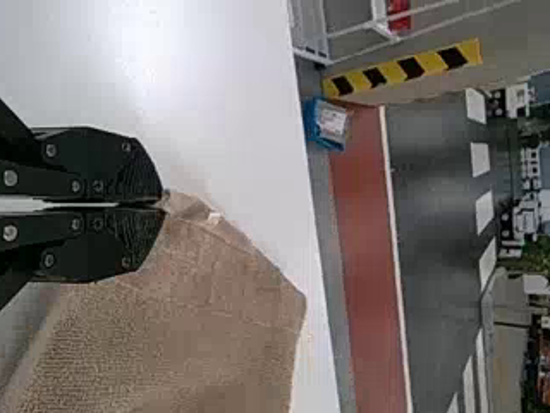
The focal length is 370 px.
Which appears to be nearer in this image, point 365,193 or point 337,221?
point 337,221

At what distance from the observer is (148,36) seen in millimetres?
266

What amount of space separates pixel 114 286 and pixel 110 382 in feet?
0.189

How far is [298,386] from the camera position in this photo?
0.387 metres

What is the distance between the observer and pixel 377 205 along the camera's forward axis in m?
2.655

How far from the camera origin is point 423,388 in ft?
10.803

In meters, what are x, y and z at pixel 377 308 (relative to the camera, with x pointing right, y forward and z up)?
(0.713, 2.568, -0.712)

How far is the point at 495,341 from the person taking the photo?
6.044 m

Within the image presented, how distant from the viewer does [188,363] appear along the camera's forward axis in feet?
0.896

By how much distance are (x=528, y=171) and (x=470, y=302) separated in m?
8.626

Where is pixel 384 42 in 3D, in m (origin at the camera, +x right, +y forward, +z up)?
(0.536, 1.795, 0.805)

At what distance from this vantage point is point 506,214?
8221mm

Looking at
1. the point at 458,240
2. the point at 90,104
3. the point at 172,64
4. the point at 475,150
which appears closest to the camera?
the point at 90,104

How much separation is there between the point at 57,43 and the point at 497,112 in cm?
952.5

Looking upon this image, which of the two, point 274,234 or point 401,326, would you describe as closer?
point 274,234

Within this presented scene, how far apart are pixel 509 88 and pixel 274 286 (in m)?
9.555

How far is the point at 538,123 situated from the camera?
11.333 meters

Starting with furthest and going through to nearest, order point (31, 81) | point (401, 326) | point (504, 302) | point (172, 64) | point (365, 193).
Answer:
point (504, 302) > point (401, 326) > point (365, 193) > point (172, 64) > point (31, 81)

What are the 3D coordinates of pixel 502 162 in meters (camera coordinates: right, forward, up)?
(5.402, 8.589, 1.041)

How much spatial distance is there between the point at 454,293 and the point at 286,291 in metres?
4.661

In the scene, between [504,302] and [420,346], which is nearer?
[420,346]

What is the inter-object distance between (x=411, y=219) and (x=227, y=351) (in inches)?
125.94

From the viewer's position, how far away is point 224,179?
1.046ft
